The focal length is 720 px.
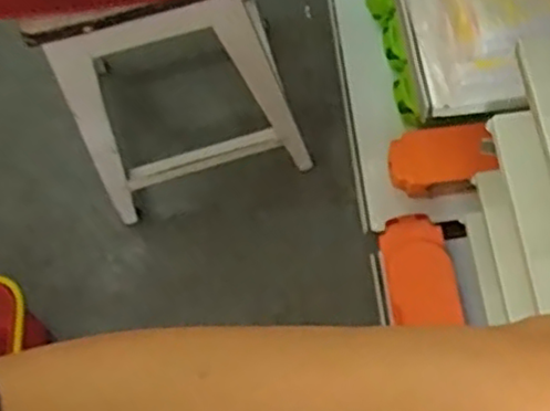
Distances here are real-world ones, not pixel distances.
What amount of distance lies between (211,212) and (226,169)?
0.335 feet

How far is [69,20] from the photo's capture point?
0.951 m

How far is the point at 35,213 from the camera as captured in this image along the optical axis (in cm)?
151.6

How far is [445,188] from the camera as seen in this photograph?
1.300 metres

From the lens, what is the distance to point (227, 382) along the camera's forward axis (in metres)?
0.263

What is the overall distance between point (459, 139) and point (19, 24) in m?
0.753

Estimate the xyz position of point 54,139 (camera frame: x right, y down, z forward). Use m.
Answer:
(-0.543, -0.170, 1.866)

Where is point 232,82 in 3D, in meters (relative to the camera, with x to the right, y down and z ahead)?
(-0.088, -0.264, 1.534)

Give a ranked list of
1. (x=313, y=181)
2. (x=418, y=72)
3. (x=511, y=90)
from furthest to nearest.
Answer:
(x=313, y=181), (x=418, y=72), (x=511, y=90)

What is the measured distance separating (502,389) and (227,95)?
1354mm

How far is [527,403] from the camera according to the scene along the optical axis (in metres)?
0.216

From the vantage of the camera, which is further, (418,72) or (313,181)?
(313,181)

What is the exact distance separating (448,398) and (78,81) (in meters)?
0.956

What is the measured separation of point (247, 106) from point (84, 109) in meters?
0.460

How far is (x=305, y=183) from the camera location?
59.53 inches

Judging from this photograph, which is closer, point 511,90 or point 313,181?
point 511,90

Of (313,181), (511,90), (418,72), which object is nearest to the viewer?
(511,90)

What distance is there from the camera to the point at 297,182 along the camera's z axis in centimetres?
151.0

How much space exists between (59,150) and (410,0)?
1.190m

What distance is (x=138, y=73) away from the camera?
1.622 metres

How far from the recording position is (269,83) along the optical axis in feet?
4.065

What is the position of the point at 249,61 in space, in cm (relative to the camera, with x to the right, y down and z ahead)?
(-4.0, -23.5, 116.1)

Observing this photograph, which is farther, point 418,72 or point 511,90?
point 418,72
